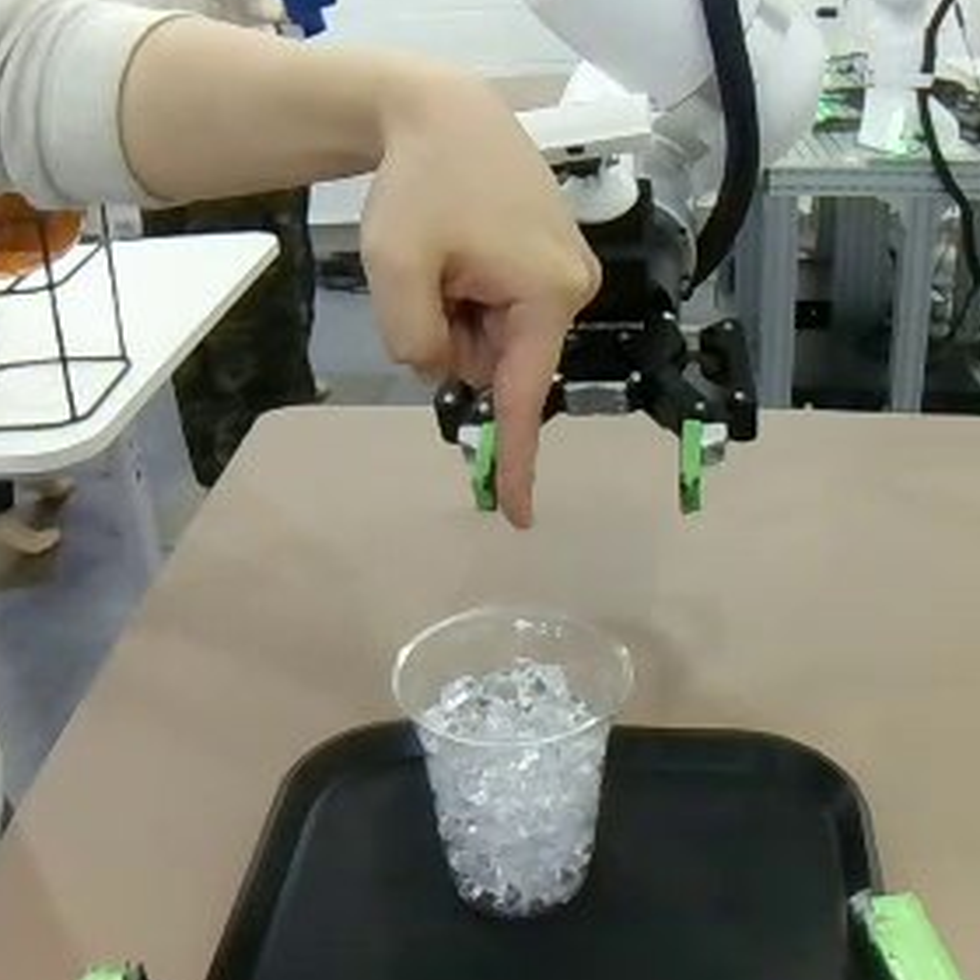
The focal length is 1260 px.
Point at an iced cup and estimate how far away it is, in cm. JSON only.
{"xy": [509, 691], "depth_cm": 50.1}
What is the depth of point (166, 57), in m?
0.466
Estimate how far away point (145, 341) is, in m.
1.092
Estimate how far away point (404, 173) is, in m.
0.449
